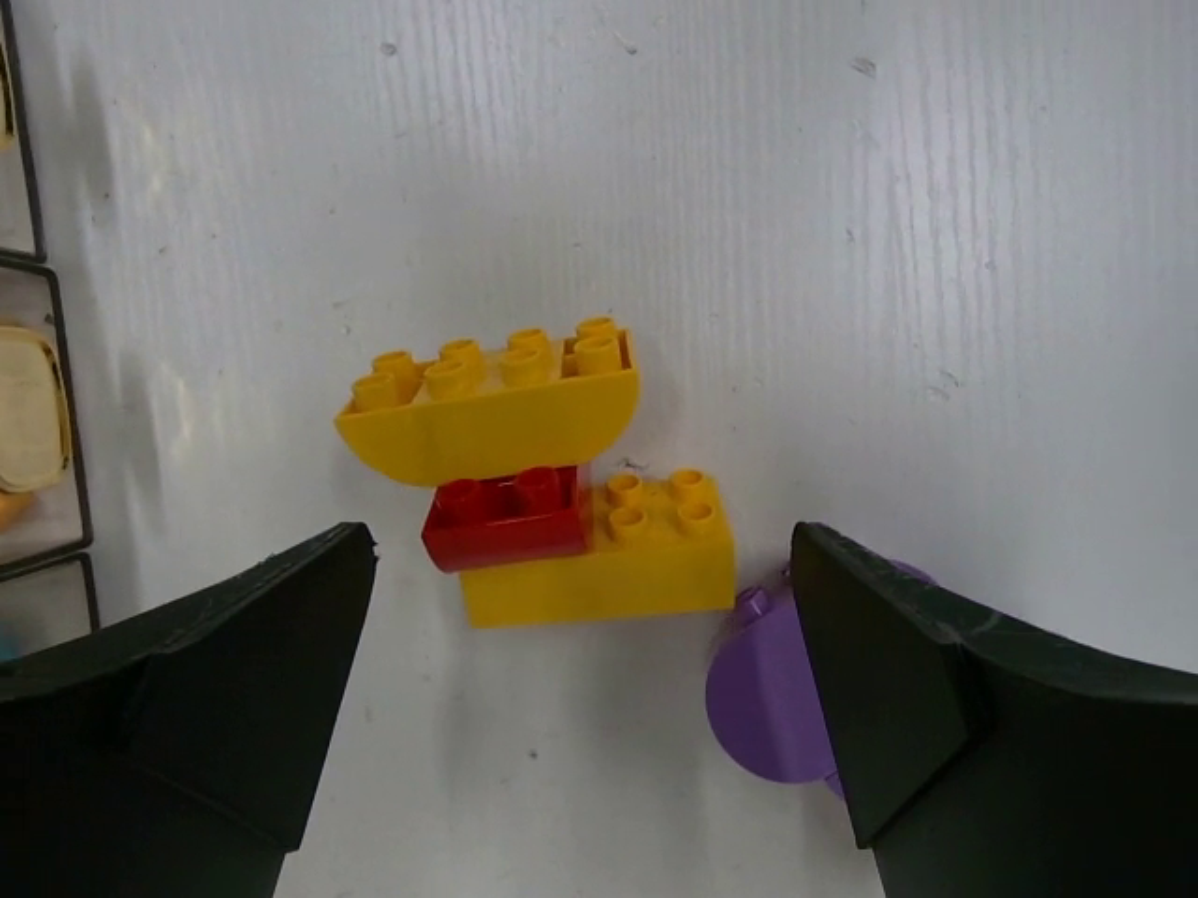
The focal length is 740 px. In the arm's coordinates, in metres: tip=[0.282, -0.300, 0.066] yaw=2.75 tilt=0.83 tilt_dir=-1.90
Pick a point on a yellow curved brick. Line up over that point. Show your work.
Yellow curved brick: pixel (491, 403)
Where the gripper would land: (575, 539)
Offset right in the picture ≈ -0.016 m
Offset up in the picture ≈ 0.028 m
Picture right, in the arm's axes = (cos(yaw), sin(yaw)) = (cos(2.75), sin(2.75)) = (-0.924, 0.382)
Picture up, in the arm's axes = (-sin(yaw), cos(yaw)) = (-0.382, -0.924)
Move = offset right * picture right + offset up * picture up = -0.016 * (-0.924, 0.382) + 0.028 * (-0.382, -0.924) = (0.004, -0.032) m
Target = tip + move = (0.282, -0.300) + (0.004, -0.032) = (0.286, -0.332) m
Distance to move = sqrt(0.004^2 + (-0.032)^2) = 0.032 m
Already lined up (within 0.02 m)? 0.032 >= 0.02, so no
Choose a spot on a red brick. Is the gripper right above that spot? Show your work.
Red brick: pixel (502, 519)
Where the gripper would land: (575, 539)
Offset right in the picture ≈ -0.015 m
Offset up in the picture ≈ 0.005 m
Picture right, in the arm's axes = (cos(yaw), sin(yaw)) = (cos(2.75), sin(2.75)) = (-0.924, 0.382)
Picture up, in the arm's axes = (-sin(yaw), cos(yaw)) = (-0.382, -0.924)
Move = offset right * picture right + offset up * picture up = -0.015 * (-0.924, 0.382) + 0.005 * (-0.382, -0.924) = (0.012, -0.010) m
Target = tip + move = (0.282, -0.300) + (0.012, -0.010) = (0.294, -0.310) m
Distance to move = sqrt(0.012^2 + (-0.010)^2) = 0.016 m
Lined up (within 0.02 m)? 0.016 < 0.02, so yes
